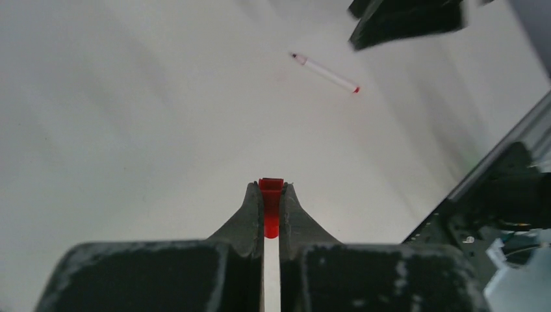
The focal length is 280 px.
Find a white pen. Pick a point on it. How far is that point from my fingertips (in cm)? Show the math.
Where the fingertips would meet: at (273, 190), depth ≈ 14.9 cm
White pen: at (316, 67), depth ≈ 31.4 cm
Ahead = object depth - fingertip depth = 31.4 - 14.9 = 16.5 cm
Right of the fingertips ≈ 4.6 cm
Down from the fingertips ≈ -11.8 cm
Total distance = √(ahead² + right² + down²) = √(16.5² + 4.6² + (-11.8)²) = 20.8 cm
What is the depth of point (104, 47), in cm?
24.3
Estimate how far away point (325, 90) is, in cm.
31.4
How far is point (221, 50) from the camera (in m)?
0.28
